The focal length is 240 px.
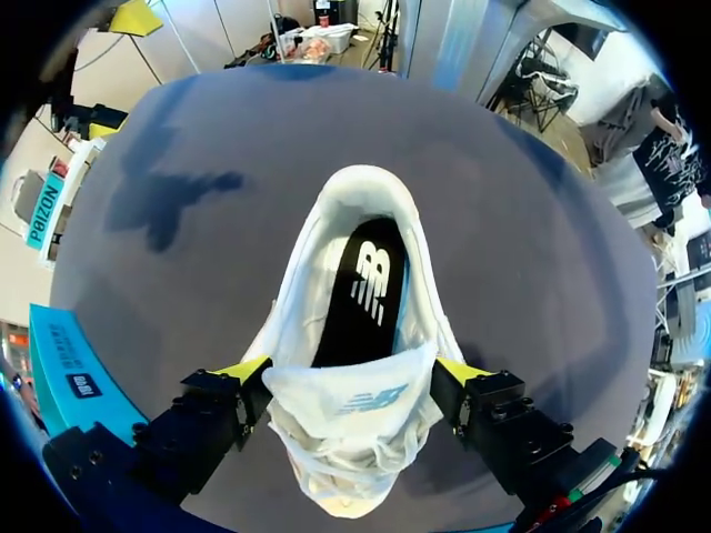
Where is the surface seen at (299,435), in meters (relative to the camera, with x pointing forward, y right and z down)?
(0.107, -0.031, 0.092)

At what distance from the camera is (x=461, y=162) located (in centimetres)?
24.8

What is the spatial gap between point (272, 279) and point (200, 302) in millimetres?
92

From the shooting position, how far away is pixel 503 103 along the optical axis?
51.15 inches

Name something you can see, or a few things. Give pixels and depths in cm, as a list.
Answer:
- shoe [334, 468]: 10.5 cm
- black insole [367, 279]: 17.1 cm

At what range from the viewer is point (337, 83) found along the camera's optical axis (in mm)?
283

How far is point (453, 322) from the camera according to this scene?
21.0cm

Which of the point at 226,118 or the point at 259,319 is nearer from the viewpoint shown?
the point at 259,319

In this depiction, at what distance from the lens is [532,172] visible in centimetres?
24.9

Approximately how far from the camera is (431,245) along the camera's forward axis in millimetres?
226

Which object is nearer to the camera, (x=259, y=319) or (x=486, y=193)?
(x=259, y=319)

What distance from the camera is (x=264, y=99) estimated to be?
0.28 m

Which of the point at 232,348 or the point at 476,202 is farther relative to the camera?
the point at 476,202

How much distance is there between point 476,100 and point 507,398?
82.0 centimetres

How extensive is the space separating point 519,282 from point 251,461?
36.0 cm

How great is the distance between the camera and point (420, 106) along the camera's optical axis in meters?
0.27

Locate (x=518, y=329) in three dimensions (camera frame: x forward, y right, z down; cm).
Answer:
(20.6, 18.0, 6.2)

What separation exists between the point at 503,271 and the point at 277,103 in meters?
0.38
